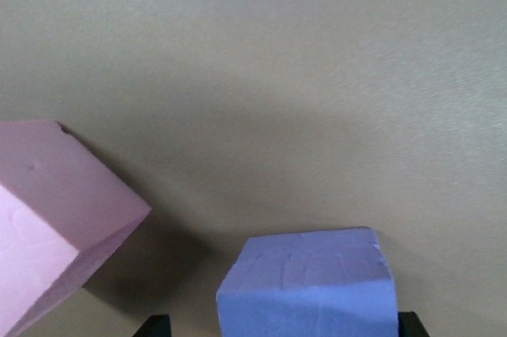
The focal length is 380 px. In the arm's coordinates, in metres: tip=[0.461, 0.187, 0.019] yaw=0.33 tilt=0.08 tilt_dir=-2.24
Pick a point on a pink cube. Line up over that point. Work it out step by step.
Pink cube: pixel (41, 227)
Spot straight below the gripper: (285, 318)
Offset right in the image ~ -0.076 m
Offset up in the image ~ 0.050 m
Image right, in the arm's axes = (cos(yaw), sin(yaw)) = (cos(0.33), sin(0.33)) = (0.946, 0.324)
Image up, in the arm's axes = (-sin(yaw), cos(yaw)) = (-0.324, 0.946)
Move = offset right * image right + offset up * image up = -0.076 * (0.946, 0.324) + 0.050 * (-0.324, 0.946) = (-0.088, 0.023) m
New position = tip + move = (0.461, 0.187) + (-0.088, 0.023) = (0.373, 0.210) m
Length of the move = sqrt((-0.088)**2 + 0.023**2) = 0.091 m
Lined up before moving (within 0.02 m)? 0.091 >= 0.02, so no
